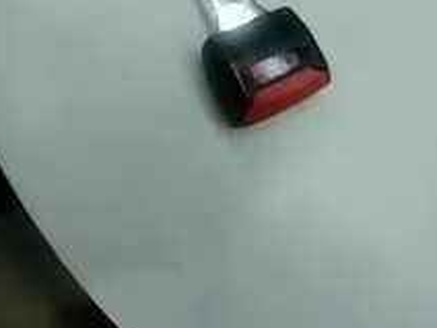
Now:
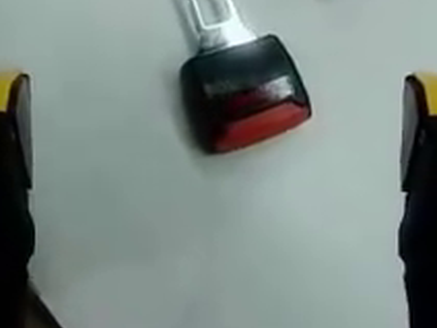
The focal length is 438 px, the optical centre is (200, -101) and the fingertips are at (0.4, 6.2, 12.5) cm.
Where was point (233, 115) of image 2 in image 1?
[258, 87]
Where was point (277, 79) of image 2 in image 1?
[296, 49]
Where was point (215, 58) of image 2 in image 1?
[234, 34]
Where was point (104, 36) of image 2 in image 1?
[122, 22]
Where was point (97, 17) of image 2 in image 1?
[114, 5]
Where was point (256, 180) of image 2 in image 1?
[282, 150]
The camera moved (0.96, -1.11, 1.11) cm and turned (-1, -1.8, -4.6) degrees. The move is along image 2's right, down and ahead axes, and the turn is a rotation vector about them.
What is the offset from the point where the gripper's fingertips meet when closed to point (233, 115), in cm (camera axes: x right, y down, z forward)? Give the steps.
Match in image 1: (258, 87)
Lens distortion: too large to triangulate
Depth by eye ≈ 17.1 cm
Right of the camera ≈ 1.4 cm
Down from the camera ≈ 9.3 cm
From the fingertips = (right, down, depth) − fingertips = (1.4, 9.3, 17.1) − (0.4, 6.2, 12.5) = (1.0, 3.1, 4.6) cm
Is that point where the fingertips would close? no
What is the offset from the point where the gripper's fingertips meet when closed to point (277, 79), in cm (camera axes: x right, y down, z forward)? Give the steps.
Match in image 1: (296, 49)
Lens distortion: too large to triangulate
Depth by eye ≈ 18.2 cm
Right of the camera ≈ 3.4 cm
Down from the camera ≈ 8.1 cm
From the fingertips = (right, down, depth) − fingertips = (3.4, 8.1, 18.2) − (0.4, 6.2, 12.5) = (3.0, 1.9, 5.7) cm
Is that point where the fingertips would close? no
